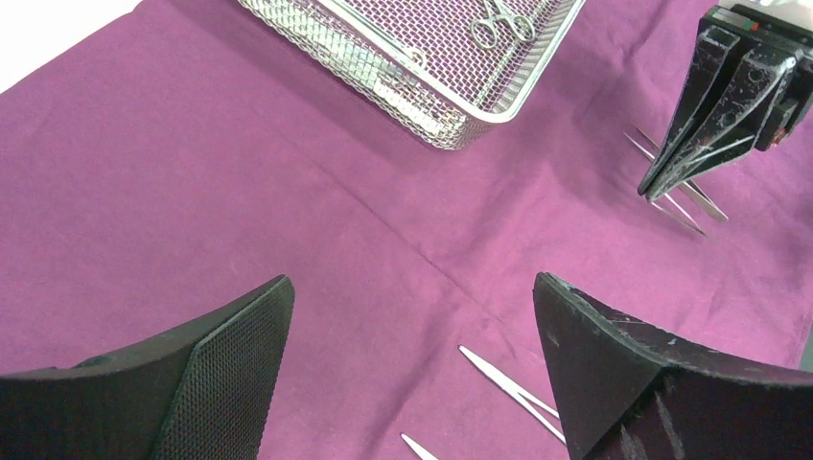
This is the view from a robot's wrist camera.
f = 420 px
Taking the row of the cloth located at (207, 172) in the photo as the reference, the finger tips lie below it.
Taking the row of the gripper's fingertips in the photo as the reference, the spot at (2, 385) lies below it.
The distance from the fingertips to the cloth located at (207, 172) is 7.2 in.
